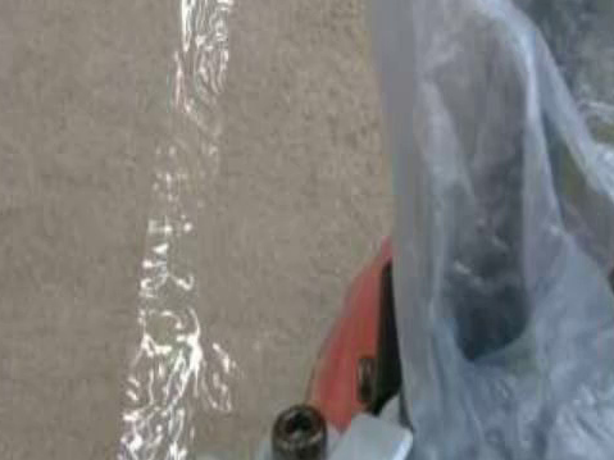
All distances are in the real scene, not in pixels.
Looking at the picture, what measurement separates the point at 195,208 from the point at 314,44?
13.8 centimetres

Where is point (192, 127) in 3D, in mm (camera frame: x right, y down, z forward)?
(-77, -54, 464)

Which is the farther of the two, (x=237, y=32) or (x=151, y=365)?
(x=237, y=32)

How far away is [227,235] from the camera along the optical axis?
44.1cm

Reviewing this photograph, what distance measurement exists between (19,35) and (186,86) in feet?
0.368

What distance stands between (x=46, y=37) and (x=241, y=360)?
8.67 inches

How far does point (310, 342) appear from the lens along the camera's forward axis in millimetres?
424

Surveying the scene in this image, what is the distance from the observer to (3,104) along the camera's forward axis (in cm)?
45.3

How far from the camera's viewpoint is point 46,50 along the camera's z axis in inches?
18.51

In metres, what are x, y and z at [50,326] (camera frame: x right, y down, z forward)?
(-0.152, 0.044, 0.411)

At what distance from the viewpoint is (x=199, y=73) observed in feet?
1.571

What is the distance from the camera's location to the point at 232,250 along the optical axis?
17.26 inches

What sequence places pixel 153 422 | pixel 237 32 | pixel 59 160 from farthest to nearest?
pixel 237 32 → pixel 59 160 → pixel 153 422

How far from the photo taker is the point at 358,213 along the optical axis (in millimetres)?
458

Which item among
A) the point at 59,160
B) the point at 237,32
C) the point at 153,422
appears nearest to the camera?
the point at 153,422

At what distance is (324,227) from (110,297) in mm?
142

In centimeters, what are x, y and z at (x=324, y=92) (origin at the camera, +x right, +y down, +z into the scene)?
(1.6, -7.9, 48.6)

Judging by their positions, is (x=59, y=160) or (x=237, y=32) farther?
(x=237, y=32)

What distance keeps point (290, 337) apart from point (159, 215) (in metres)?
0.106

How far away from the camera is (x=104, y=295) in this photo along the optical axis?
0.420m

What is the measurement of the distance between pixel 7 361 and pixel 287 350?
0.163m

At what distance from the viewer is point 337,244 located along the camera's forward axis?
1.469 feet
